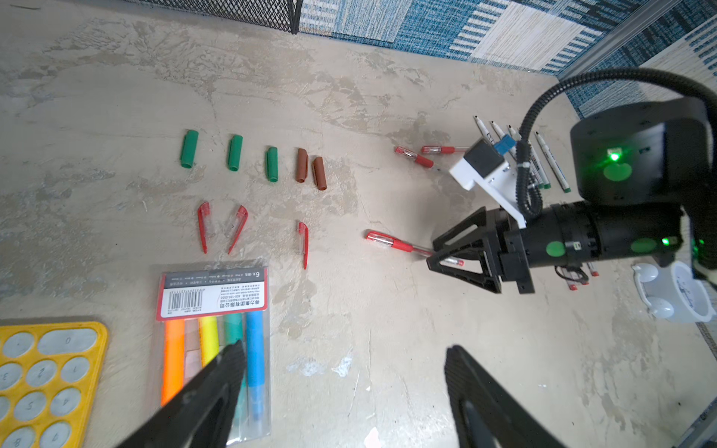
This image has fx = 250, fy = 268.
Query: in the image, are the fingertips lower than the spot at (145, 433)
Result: Nope.
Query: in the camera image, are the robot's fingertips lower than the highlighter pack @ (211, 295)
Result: Yep.
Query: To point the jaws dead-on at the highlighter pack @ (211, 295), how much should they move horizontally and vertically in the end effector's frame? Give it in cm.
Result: Move the gripper 12.3 cm left and 7.5 cm down.
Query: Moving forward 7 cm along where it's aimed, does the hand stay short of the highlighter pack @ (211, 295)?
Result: yep
